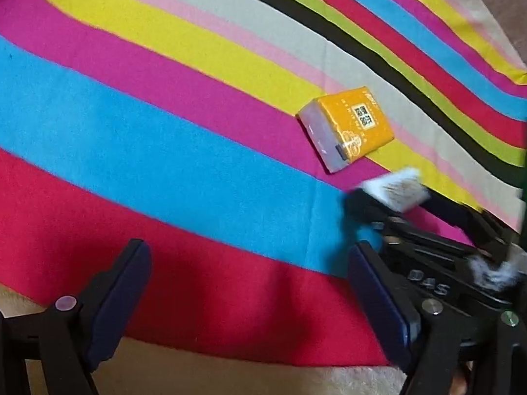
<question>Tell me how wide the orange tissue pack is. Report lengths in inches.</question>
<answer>2.0</answer>
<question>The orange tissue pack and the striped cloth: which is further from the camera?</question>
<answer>orange tissue pack</answer>
